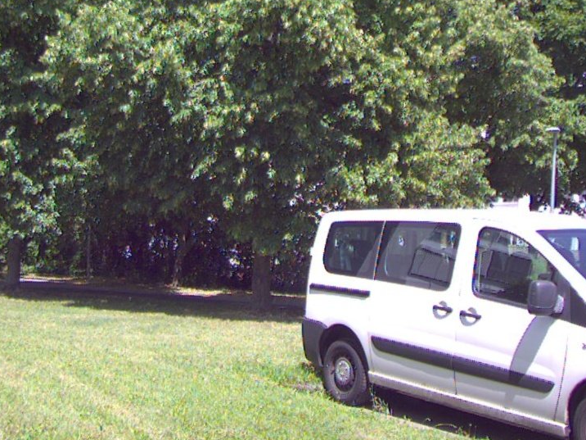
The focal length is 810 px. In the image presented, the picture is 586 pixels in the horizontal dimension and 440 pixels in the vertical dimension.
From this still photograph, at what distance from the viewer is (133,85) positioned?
49.3 feet

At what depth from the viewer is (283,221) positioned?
609 inches

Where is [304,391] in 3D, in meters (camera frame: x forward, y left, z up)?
(7.56, -0.09, -1.54)

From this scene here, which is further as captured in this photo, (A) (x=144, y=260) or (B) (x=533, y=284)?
(A) (x=144, y=260)

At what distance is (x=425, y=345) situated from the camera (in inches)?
288

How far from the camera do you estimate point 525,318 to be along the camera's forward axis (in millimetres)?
6449

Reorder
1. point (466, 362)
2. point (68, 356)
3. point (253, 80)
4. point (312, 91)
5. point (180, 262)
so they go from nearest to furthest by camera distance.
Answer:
point (466, 362), point (68, 356), point (253, 80), point (312, 91), point (180, 262)

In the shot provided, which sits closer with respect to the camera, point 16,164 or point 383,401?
point 383,401

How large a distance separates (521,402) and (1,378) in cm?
401

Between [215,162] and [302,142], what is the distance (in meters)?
1.65

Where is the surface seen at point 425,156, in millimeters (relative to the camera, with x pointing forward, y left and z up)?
(15198, -2343, 1109)

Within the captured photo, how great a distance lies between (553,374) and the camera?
6206mm

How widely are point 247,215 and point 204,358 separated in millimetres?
7493

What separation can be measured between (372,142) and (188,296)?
7.16 meters

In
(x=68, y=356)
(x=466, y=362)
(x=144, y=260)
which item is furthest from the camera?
(x=144, y=260)

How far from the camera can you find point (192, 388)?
22.2 feet

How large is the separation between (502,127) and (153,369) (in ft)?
53.1

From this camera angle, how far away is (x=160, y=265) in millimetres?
32080

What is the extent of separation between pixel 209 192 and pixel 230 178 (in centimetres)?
172

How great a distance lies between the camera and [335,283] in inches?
332

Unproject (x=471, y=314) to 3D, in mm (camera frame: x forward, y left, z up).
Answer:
(6875, -1448, -751)

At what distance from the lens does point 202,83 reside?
15246 mm

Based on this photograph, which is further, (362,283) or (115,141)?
(115,141)
